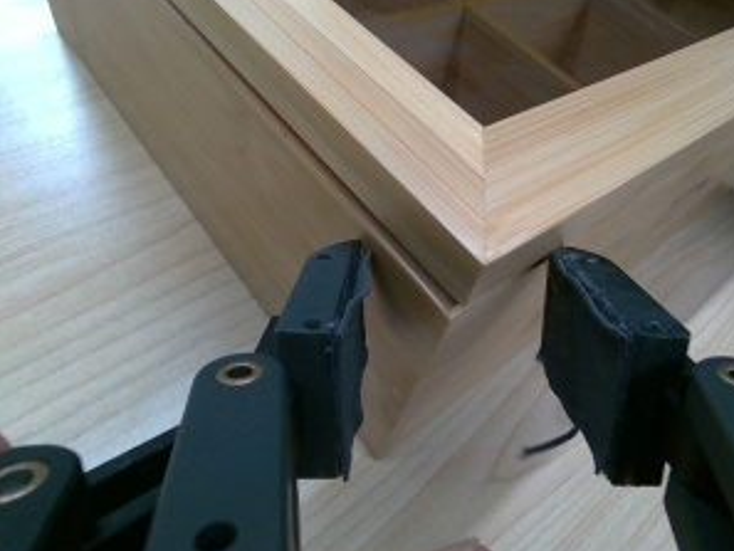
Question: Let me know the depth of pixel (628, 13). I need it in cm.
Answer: About 20.7 cm.

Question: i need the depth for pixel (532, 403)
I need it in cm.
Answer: About 16.8 cm.

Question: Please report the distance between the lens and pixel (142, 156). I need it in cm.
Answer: About 20.5 cm.

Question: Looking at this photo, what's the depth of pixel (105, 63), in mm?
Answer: About 205 mm.

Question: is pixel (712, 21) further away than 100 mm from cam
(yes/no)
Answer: Yes.

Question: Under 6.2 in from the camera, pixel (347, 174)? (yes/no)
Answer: Yes.

